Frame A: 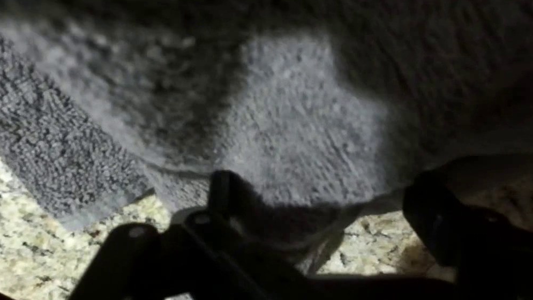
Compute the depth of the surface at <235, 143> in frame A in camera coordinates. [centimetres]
12.8
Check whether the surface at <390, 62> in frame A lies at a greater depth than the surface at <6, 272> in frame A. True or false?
False.
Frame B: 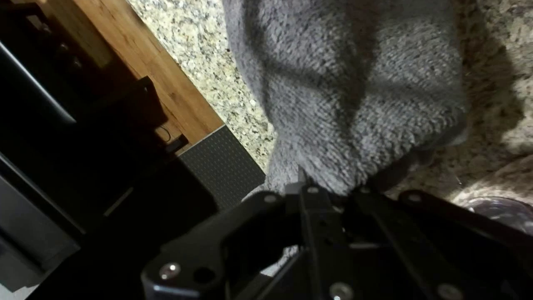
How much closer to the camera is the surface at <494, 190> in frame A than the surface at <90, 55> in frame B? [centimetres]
125.7
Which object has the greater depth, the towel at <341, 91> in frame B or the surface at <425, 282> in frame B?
towel at <341, 91> in frame B
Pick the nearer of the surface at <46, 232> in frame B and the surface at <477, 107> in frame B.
surface at <477, 107> in frame B
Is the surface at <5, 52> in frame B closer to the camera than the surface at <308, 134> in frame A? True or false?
False.
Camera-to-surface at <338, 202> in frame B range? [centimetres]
13.5
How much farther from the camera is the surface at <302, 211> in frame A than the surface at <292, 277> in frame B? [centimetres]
5.2
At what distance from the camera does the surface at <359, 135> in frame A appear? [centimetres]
11.6
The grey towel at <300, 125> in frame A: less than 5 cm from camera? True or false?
False.
